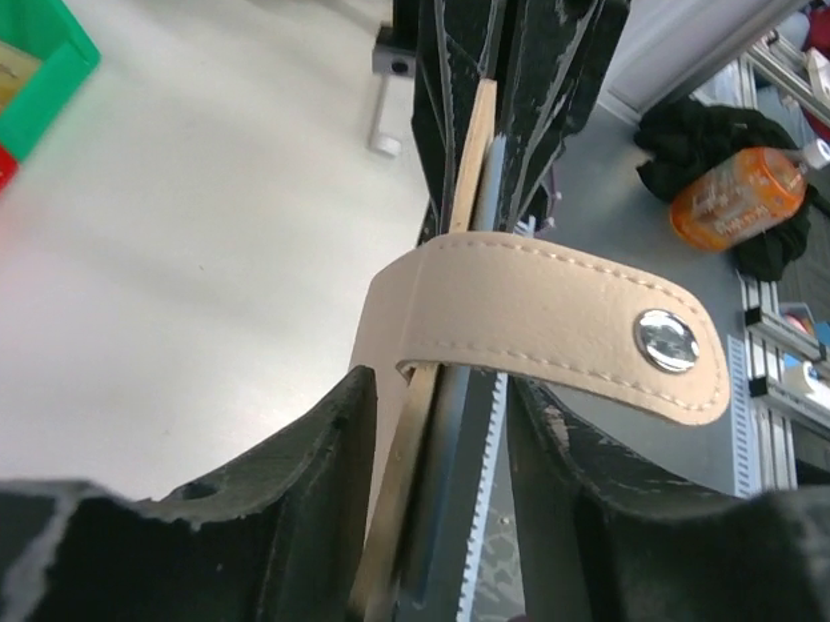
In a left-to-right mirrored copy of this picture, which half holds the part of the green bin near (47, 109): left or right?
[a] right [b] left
a

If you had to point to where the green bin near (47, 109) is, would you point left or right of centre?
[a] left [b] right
a

